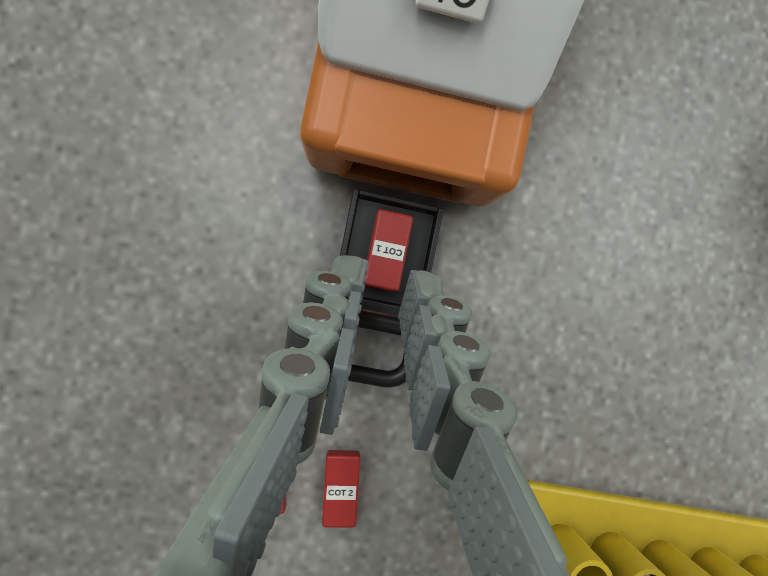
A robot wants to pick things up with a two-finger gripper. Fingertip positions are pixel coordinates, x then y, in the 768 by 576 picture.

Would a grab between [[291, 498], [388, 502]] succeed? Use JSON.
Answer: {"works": true}

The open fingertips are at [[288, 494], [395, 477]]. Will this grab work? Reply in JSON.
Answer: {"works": true}

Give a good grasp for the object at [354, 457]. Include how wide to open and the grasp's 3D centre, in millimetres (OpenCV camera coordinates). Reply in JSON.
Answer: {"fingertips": [[304, 485], [379, 484]], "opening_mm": 40, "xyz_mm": [-22, 105, 219]}

